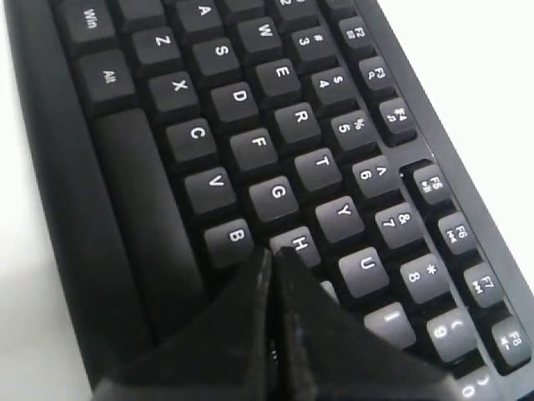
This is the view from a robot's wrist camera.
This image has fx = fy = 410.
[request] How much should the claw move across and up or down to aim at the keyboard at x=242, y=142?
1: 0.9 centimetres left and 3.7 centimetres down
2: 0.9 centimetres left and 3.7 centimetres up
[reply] 2
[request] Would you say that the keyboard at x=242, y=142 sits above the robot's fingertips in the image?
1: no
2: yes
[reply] 2
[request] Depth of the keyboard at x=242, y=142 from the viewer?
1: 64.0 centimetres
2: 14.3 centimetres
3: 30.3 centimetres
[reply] 2
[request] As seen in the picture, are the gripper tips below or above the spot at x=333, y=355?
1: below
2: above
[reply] 2
